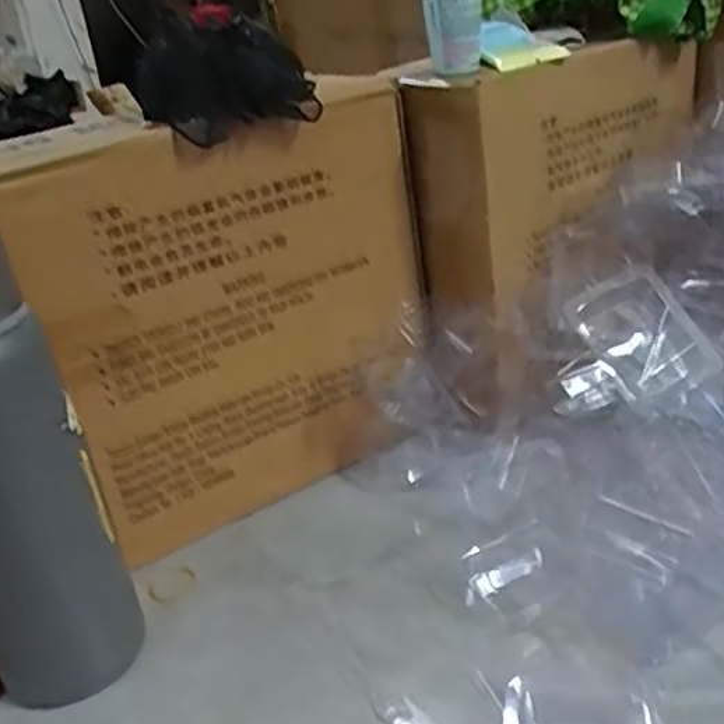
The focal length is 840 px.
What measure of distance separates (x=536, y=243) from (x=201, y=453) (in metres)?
0.286

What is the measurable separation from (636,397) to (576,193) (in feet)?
0.571

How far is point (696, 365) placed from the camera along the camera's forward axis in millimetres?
570

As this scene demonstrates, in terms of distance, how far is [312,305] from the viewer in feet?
1.955

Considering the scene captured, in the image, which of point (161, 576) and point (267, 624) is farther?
point (161, 576)

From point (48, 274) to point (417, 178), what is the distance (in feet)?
0.848

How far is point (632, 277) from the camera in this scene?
0.590m

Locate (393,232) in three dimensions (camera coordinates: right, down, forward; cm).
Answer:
(2.3, -9.3, 61.2)

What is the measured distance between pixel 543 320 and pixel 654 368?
0.100 meters

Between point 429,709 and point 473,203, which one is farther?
point 473,203

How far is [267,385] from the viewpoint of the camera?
59.9cm

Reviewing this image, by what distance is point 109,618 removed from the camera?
517 mm

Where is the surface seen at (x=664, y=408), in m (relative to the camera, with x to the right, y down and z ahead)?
(0.206, 0.032, 0.559)

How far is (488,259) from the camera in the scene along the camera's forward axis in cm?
58.7

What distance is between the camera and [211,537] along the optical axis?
23.96 inches

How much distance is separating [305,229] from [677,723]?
1.205 ft

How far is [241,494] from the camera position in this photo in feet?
2.023

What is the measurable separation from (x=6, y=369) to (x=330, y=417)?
10.51 inches

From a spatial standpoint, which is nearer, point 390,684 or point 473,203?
point 390,684

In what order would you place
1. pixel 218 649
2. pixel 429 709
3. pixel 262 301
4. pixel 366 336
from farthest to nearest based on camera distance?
pixel 366 336 → pixel 262 301 → pixel 218 649 → pixel 429 709

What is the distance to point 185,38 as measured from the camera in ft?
1.668

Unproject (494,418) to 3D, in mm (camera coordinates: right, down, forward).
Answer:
(101, 43, 635)

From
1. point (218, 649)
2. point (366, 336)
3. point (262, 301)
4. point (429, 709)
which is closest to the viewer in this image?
point (429, 709)
